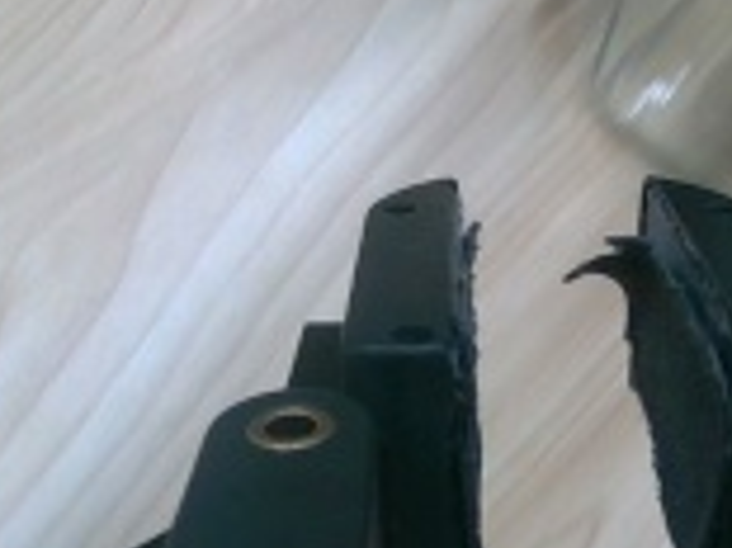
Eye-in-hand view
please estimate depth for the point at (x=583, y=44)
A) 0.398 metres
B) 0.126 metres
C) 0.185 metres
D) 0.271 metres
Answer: D)
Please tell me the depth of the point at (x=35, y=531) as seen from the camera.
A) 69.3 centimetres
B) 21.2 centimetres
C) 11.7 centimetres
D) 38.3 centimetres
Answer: B)
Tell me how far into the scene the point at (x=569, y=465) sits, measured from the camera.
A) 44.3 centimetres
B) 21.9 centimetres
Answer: B)
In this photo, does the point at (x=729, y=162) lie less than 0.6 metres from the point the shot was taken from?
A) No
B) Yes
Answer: B)
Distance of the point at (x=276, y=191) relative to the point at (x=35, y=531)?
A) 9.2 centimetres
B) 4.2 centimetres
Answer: A)
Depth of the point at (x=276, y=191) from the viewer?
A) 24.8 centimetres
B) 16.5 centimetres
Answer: A)
